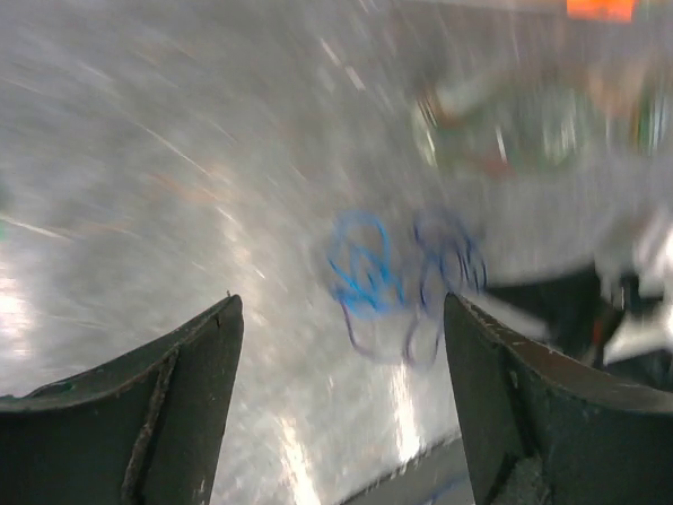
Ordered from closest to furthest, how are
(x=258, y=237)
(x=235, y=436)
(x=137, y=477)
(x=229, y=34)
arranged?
(x=137, y=477), (x=229, y=34), (x=258, y=237), (x=235, y=436)

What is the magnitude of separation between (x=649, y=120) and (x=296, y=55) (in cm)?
45.7

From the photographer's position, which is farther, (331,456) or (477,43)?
(331,456)

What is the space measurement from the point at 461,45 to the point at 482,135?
3.00 inches

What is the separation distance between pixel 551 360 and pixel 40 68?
0.850 feet

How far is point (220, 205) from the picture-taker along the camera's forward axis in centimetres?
28.2

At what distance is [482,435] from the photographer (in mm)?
107

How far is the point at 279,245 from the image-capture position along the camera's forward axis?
1.011 ft

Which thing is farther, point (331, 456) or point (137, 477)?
point (331, 456)

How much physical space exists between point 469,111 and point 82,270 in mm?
307

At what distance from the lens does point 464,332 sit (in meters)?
0.122

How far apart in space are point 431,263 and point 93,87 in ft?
0.908

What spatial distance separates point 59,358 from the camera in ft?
0.840

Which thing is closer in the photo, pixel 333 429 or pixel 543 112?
pixel 333 429

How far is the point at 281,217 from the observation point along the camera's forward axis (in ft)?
0.998

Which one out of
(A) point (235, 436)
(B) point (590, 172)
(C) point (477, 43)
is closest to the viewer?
(A) point (235, 436)

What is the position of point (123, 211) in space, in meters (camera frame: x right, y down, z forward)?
(-0.122, -0.023, 0.255)

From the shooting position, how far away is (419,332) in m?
0.396

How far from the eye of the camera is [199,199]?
0.899 feet

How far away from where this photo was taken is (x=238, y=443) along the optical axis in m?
0.329

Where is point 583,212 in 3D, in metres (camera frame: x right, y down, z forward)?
(0.274, -0.044, 0.482)

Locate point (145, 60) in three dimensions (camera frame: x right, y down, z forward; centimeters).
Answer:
(-10.5, -10.5, 24.2)
